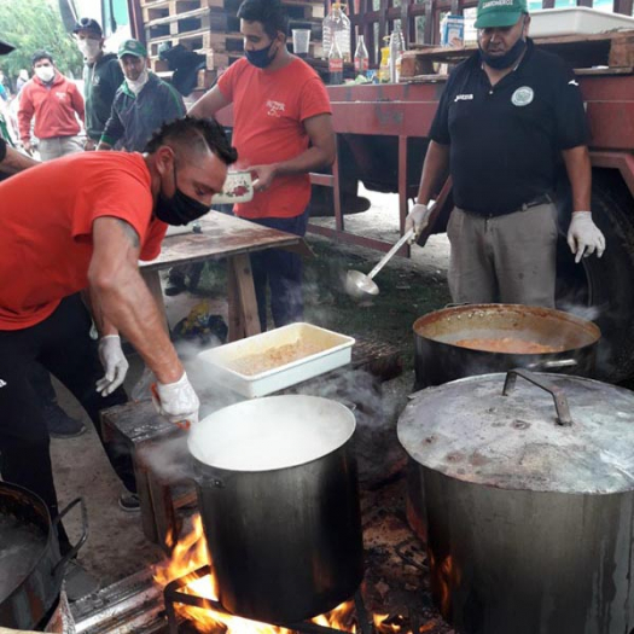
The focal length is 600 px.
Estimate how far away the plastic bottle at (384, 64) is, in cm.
583.6
